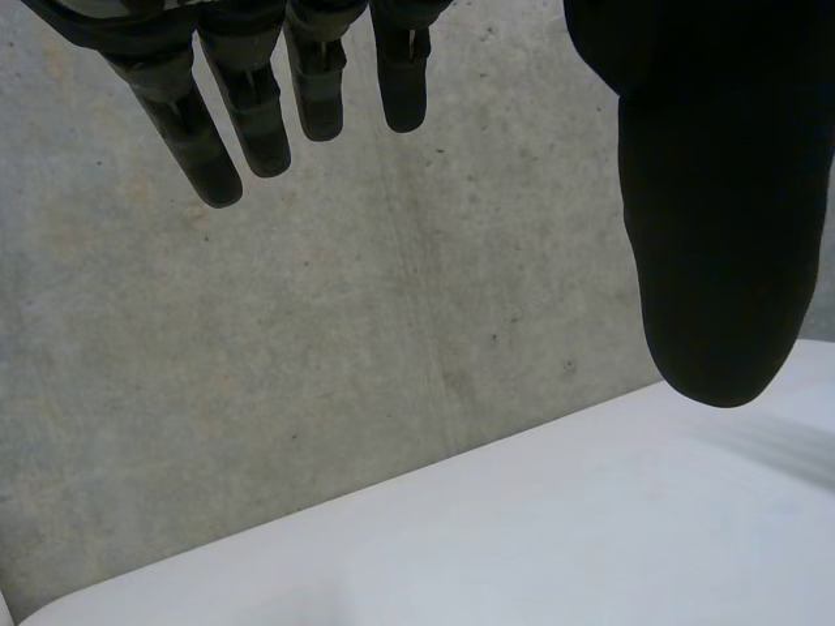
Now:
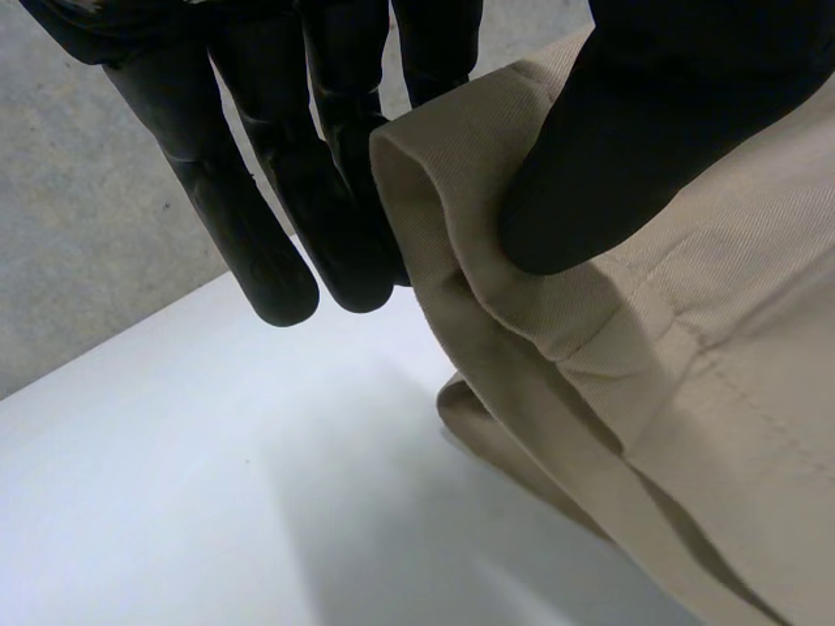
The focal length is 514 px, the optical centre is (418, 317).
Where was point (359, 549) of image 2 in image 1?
out of view
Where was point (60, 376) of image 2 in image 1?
[158, 573]
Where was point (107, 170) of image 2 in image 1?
[259, 401]
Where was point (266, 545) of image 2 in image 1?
out of view
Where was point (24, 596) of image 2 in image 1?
out of view
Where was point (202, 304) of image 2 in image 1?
[299, 536]
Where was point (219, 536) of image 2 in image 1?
out of view
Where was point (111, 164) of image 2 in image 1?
[263, 398]
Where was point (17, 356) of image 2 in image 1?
[130, 543]
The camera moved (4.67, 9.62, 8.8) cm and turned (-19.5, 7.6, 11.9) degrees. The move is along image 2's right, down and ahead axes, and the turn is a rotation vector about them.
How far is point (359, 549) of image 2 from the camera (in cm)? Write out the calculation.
Match in image 1: out of view, so can't triangulate
Depth by eye ≈ 22.1 cm
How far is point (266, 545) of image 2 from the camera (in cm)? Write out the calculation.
Match in image 1: out of view, so can't triangulate
Depth by eye ≈ 24.4 cm
